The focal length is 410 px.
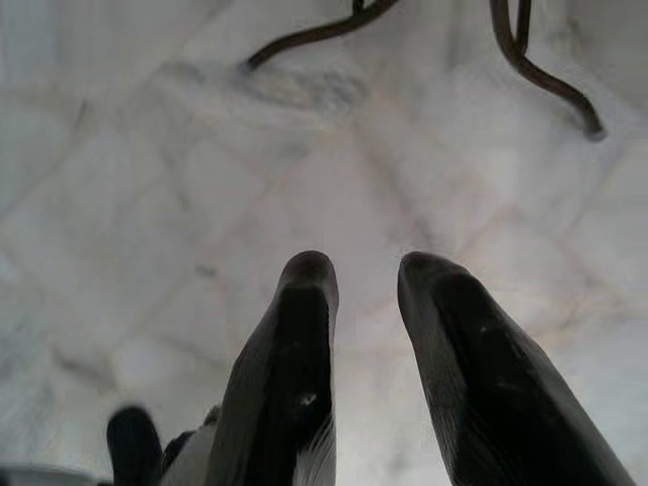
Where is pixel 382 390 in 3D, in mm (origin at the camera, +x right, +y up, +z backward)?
(90, -239, -641)

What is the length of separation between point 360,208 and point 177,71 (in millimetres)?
456

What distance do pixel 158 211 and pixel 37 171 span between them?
28.6 centimetres

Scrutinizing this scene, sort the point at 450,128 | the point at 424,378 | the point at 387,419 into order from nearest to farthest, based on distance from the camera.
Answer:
the point at 424,378 < the point at 387,419 < the point at 450,128

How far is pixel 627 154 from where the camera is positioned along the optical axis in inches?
29.93

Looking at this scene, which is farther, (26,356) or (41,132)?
(41,132)

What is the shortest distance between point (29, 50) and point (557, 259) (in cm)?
108.5

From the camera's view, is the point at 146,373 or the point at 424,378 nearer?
the point at 424,378

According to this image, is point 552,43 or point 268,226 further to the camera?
point 552,43

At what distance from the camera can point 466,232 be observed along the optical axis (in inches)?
27.35

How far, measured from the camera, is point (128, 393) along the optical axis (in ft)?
2.123

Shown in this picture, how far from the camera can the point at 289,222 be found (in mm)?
697

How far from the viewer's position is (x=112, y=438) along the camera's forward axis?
622 mm

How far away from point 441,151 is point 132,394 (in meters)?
0.662

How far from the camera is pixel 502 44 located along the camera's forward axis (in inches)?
22.43

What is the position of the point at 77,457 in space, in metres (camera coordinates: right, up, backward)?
(-0.381, -0.339, -0.630)

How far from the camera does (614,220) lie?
713 millimetres

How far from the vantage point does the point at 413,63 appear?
2.587 ft

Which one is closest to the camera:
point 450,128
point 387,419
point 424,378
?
point 424,378

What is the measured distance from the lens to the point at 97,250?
705 mm

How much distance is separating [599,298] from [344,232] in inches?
17.04

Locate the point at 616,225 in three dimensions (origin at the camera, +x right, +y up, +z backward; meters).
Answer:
(0.507, 0.022, -0.710)

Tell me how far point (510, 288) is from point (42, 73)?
3.219ft
